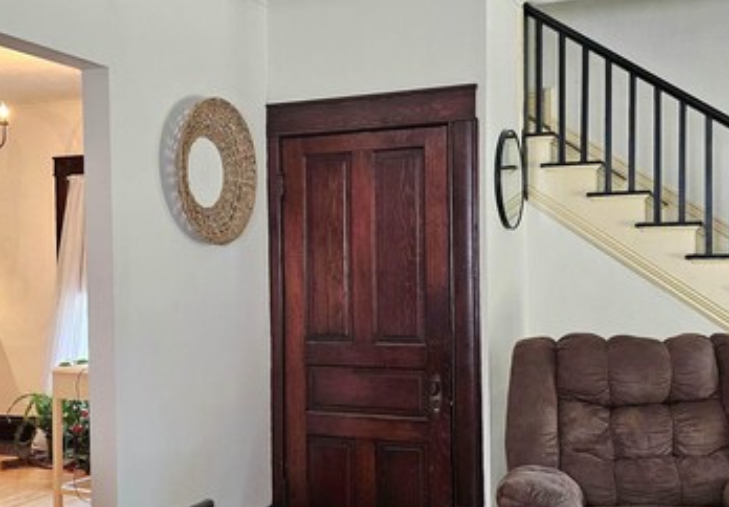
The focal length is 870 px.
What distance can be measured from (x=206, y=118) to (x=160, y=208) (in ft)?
1.62

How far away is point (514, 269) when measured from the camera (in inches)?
172

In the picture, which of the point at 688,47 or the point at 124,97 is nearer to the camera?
the point at 124,97

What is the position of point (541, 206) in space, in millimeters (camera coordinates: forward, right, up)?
(4555, 921, 242)

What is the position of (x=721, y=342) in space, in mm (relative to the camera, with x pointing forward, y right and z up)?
(3338, 1370, -343)

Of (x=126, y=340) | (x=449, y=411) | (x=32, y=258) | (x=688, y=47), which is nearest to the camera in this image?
(x=126, y=340)

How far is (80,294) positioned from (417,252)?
3293 mm

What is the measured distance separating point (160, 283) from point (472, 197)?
1426mm

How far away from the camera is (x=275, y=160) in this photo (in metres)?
4.32

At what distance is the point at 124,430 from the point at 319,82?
1.92 metres

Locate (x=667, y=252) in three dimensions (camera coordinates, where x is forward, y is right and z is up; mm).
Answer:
(4341, 1503, 2)

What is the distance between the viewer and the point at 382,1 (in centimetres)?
414

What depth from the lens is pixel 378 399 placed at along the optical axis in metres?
4.10

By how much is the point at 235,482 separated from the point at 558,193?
217cm

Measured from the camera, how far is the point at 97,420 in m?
3.29

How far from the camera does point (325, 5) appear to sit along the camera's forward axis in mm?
4264

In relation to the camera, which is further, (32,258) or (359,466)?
(32,258)

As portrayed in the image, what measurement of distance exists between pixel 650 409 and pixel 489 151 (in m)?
1.37

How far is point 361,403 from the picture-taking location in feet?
13.5

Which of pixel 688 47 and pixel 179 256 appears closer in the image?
pixel 179 256

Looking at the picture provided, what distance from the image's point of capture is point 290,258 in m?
4.30

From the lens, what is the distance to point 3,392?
693 centimetres

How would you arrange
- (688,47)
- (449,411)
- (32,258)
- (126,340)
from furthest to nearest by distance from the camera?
(32,258), (688,47), (449,411), (126,340)
